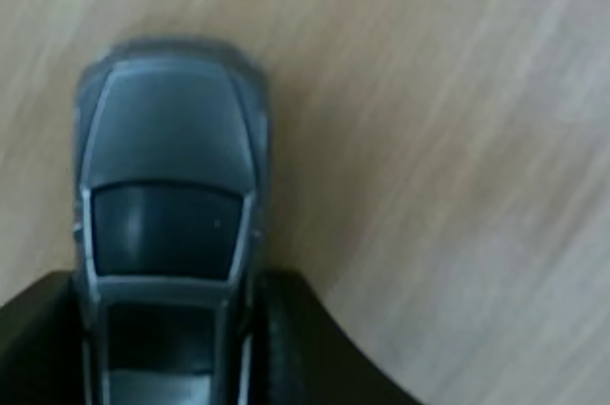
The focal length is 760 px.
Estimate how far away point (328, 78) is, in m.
0.11
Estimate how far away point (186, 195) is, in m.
0.10
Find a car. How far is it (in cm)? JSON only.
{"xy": [166, 265], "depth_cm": 9.7}
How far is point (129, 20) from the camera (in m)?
0.11
